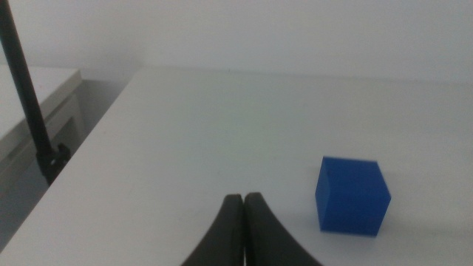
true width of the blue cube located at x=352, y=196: 6.7 centimeters
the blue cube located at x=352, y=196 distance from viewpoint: 28.1 centimeters
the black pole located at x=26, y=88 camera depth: 39.5 centimeters
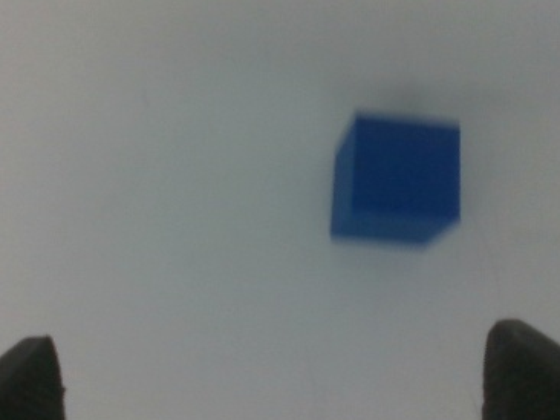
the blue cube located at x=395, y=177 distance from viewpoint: 30.8 centimeters
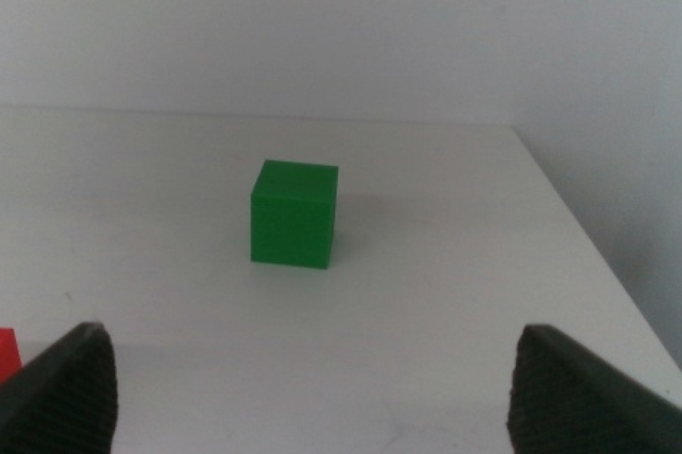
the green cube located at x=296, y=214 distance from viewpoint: 41.2 centimeters
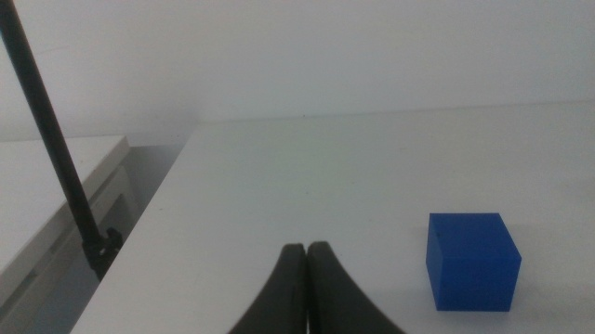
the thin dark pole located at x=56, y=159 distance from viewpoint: 41.1 centimeters
